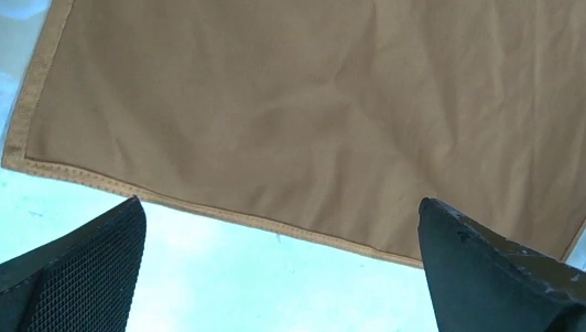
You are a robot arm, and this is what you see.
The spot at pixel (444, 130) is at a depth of 32.8 cm.
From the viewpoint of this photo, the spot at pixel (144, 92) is 22.7 cm away.
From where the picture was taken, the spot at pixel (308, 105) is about 27.2 cm away.
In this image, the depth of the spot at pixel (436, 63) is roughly 30.3 cm.
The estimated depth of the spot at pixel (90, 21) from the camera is 20.4 cm.
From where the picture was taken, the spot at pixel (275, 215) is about 29.0 cm away.
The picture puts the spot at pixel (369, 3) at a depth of 26.5 cm.
